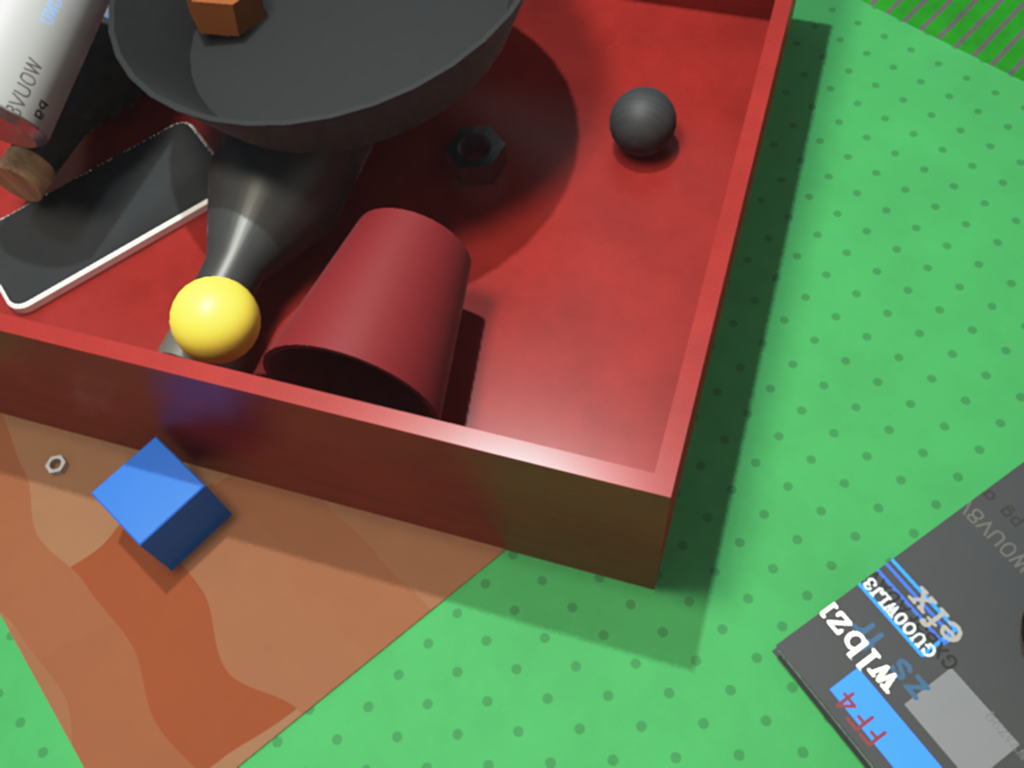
Query: Let me know the depth of the spot at pixel (128, 463). Use centimeters.
Result: Close to 47.5 cm.
Query: How far does the camera sit from the cube at (162, 504)? Use centimeters.
Result: Somewhere near 46.4 cm.
Query: Tell me how far into the scene the cup at (380, 316) sits, measured from the camera. Use centimeters.
Result: Maybe 44.9 cm.
Query: Which is nearest the camera out of the spot at pixel (428, 273) and the ball at (642, 121)?
Result: The spot at pixel (428, 273) is closer to the camera.
Query: What distance separates the spot at pixel (1013, 429) from the camera? Use centimeters.
Result: It's roughly 49.2 cm from the lens.
Query: is the phone at (103, 216) further away than 100 cm from cam
Result: No.
Query: how far away is the spot at pixel (905, 619) from the camera in this shot
Use centimeters.
Result: 44.0 cm.
Query: depth from camera for the spot at pixel (753, 275)
Use centimeters.
Result: I'd estimate 54.8 cm.
